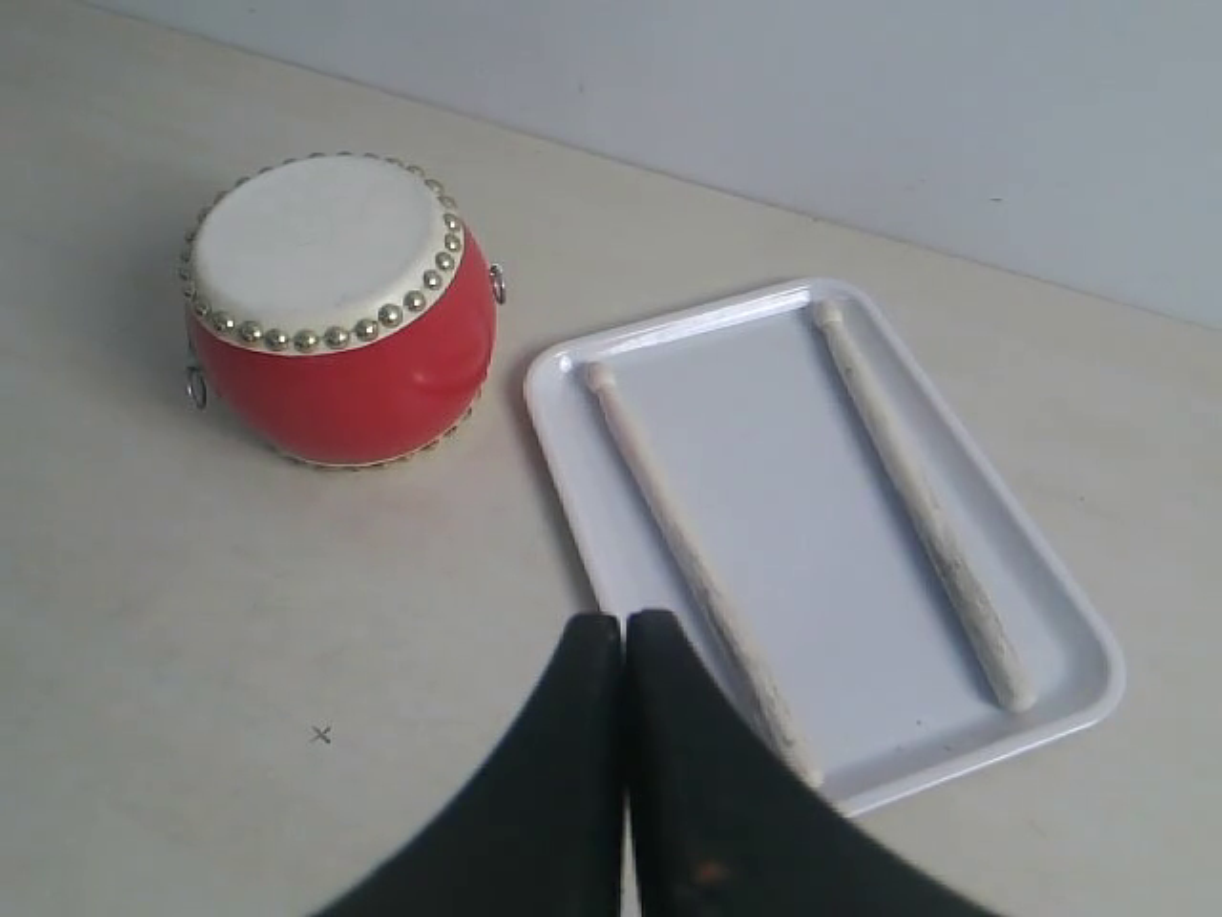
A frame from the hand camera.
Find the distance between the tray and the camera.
0.486 meters.
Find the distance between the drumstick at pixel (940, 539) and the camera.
0.423 meters.
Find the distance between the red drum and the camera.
0.384 meters.
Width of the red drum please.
0.130 meters.
